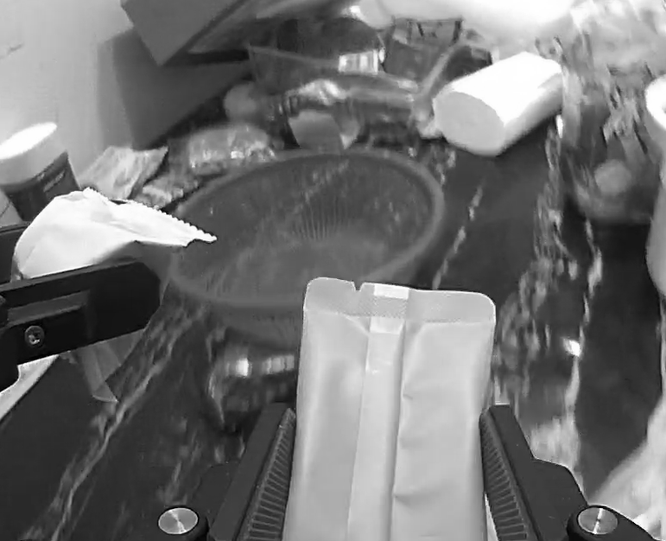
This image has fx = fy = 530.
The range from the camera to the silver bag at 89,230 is 13.5 centimetres.
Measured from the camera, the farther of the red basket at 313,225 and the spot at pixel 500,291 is the red basket at 313,225.
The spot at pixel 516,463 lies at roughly 9.1 centimetres from the camera.
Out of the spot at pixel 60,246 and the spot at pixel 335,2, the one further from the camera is the spot at pixel 335,2.
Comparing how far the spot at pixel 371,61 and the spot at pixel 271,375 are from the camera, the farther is the spot at pixel 371,61.
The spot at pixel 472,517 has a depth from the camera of 10.1 centimetres.
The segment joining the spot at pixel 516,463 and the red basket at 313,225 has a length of 32.5 centimetres.
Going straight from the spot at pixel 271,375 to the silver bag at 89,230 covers 15.2 centimetres.
